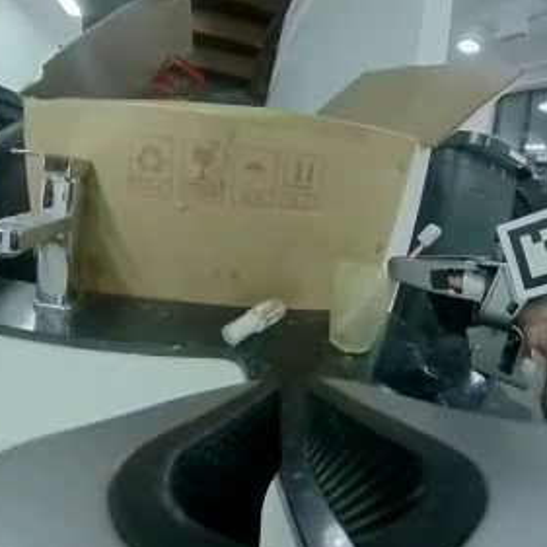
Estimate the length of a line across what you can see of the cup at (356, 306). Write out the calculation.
True span ≈ 7.1 cm
Endpoints: (330, 303), (387, 311)
Apparent span = √((387 - 330)² + (311 - 303)²) = 58 px
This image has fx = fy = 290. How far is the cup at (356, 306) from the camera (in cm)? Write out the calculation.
Distance from the camera = focal length × true span / apparent span = 290 × 7.1 / 58 = 35.5 cm
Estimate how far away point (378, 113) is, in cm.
56.5
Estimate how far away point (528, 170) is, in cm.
90.5
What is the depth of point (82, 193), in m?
0.292
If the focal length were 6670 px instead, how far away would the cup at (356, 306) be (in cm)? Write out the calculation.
Distance from the camera = focal length × true span / apparent span = 6670 × 7.1 / 58 = 816.5 cm
